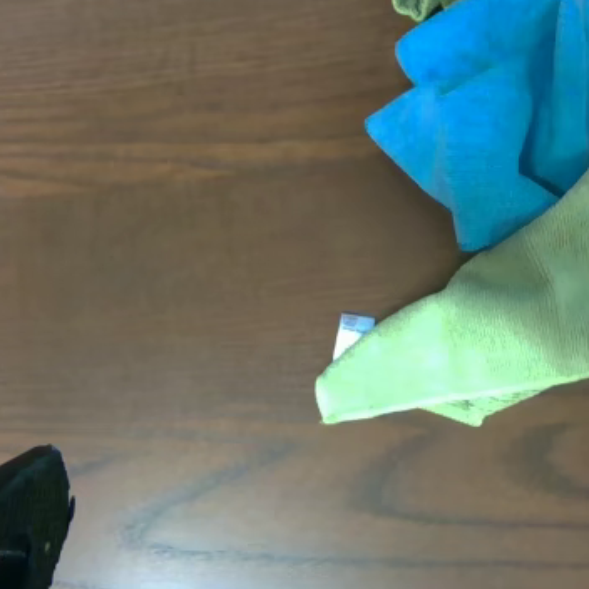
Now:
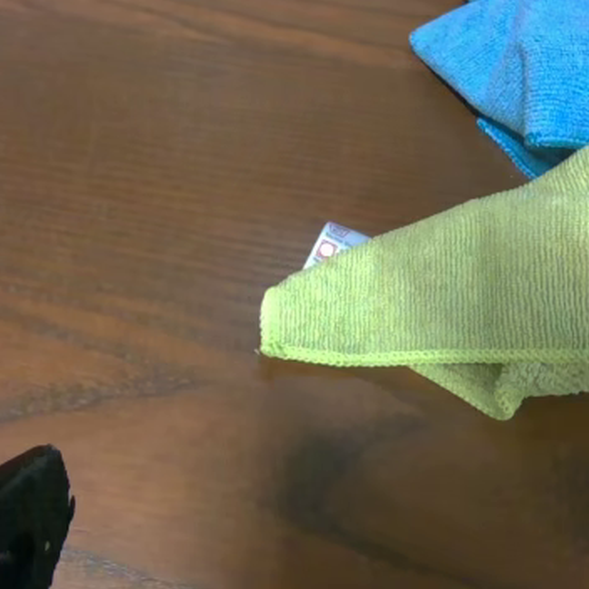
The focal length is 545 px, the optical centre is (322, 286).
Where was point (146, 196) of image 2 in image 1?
[219, 327]
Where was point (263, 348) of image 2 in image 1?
[324, 420]
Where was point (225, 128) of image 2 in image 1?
[252, 254]
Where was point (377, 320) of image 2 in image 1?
[389, 385]
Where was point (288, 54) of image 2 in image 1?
[277, 169]
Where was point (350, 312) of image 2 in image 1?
[371, 383]
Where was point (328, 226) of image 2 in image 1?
[343, 317]
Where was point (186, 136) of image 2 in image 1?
[228, 270]
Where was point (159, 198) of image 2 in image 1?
[228, 326]
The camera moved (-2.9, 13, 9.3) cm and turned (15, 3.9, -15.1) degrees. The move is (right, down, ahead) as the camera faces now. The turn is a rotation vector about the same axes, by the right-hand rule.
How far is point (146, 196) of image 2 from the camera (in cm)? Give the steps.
Same point in image 1: (219, 327)
Lens distortion: small
With the camera's turn undone = (219, 327) rotated by (-15, -3.9, 15.1) degrees = (147, 441)
Disparity in y = 441 - 196 = 245 px
Pixels from centre = 441 - 286 = 155 px
Depth = (focal length * move down - pixels from centre * move ahead) / disparity = (545 * 13 - 155 * 9.3) / 245 = (7085 - 1441.5) / 245 = 5643.5 / 245 = 23.0 cm
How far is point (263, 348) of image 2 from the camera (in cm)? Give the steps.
Same point in image 1: (324, 420)
Lens distortion: small
With the camera's turn undone = (324, 420) rotated by (-15, -3.9, 15.1) degrees = (226, 575)
Disparity in y = 575 - 348 = 227 px
Pixels from centre = 575 - 286 = 289 px
Depth = (focal length * move down - pixels from centre * move ahead) / disparity = (545 * 13 - 289 * 9.3) / 227 = (7085 - 2687.7) / 227 = 4397.3 / 227 = 19.4 cm
